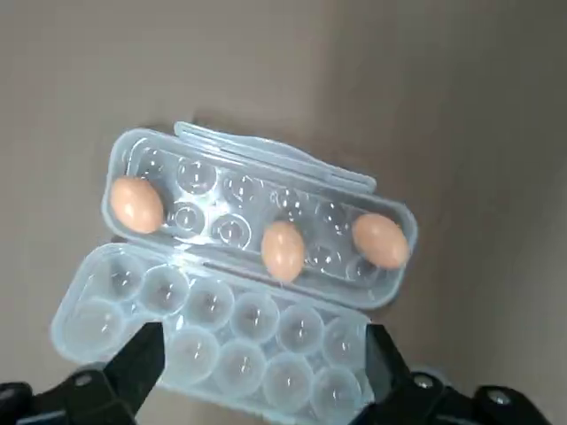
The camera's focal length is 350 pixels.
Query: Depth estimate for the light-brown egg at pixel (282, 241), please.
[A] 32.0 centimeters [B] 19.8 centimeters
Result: [A] 32.0 centimeters
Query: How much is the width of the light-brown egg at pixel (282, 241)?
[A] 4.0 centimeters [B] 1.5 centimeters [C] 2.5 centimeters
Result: [A] 4.0 centimeters
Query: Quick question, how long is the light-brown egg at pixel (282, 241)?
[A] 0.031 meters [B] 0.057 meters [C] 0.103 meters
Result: [B] 0.057 meters
